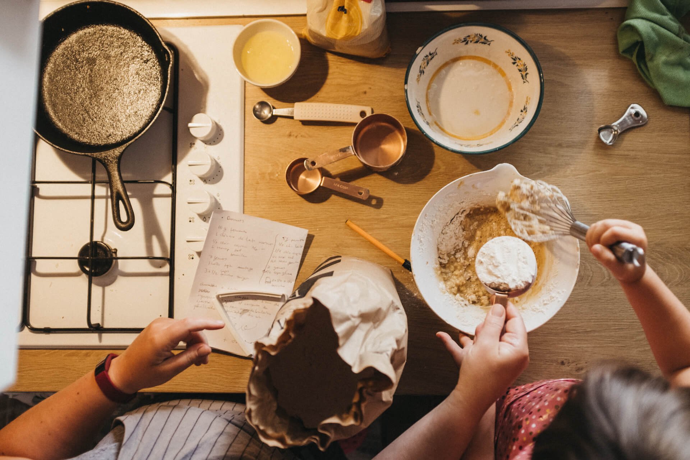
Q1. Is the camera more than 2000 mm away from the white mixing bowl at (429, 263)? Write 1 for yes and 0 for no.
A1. 0

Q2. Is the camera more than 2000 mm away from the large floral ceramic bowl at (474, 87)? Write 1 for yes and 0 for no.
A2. 0

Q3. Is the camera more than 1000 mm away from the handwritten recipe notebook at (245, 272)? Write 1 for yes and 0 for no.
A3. 0

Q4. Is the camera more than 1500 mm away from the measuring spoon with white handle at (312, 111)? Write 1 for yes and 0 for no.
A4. 0

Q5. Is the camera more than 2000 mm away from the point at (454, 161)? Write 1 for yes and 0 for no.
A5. 0

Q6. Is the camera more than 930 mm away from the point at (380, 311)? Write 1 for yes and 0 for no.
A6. 0

